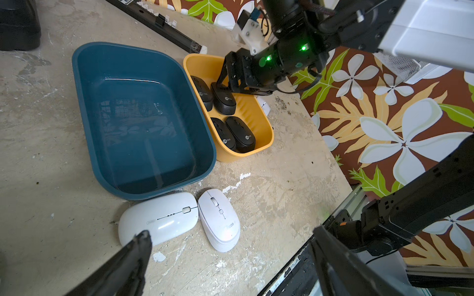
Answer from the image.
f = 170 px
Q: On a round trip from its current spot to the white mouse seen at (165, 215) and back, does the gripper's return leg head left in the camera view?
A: no
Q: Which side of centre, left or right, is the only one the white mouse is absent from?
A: right
